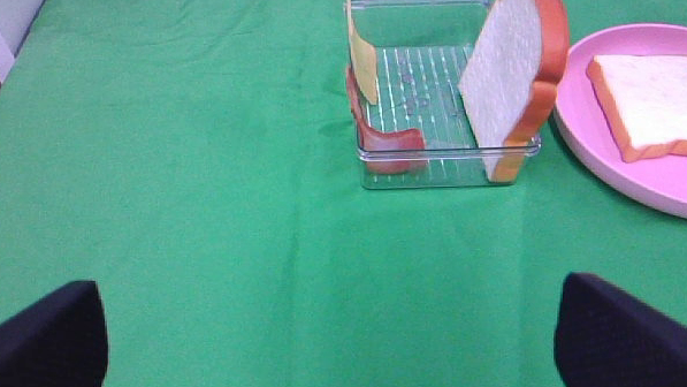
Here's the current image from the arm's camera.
The sideways correction needed to align the end effector with the round pink plate seen at column 666, row 183 is 264 mm to the right.
Compared with the fingertips, the bread slice seen at column 648, row 95 sits off to the side by 264 mm to the right.
The remaining forward travel before the fingers are even with the bread slice seen at column 648, row 95 is 352 mm.
